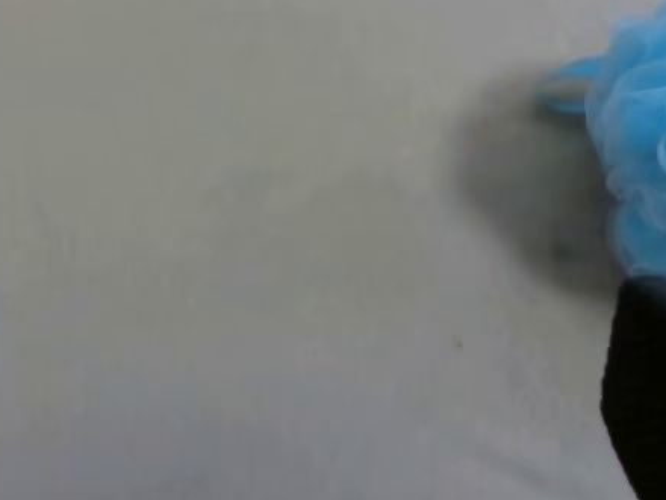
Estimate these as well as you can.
How much approach distance remains between the fingertips and the pouf near x=642, y=156? Use inches. A rough figure will do. Reply in plain English.
=> Around 9 inches forward.
gripper to the pouf near x=642, y=156: go left or go right? Reply in plain English.
=> Right.
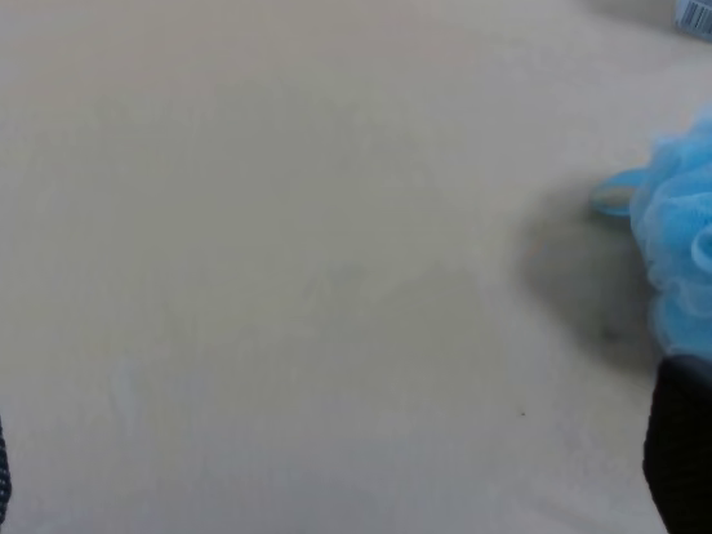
How much approach distance remains between the fingertips and the pouf near x=676, y=247? Use inches. A rough figure will do. Reply in plain English.
=> Around 9 inches forward.
gripper to the pouf near x=676, y=247: go left or go right? Reply in plain English.
=> Right.
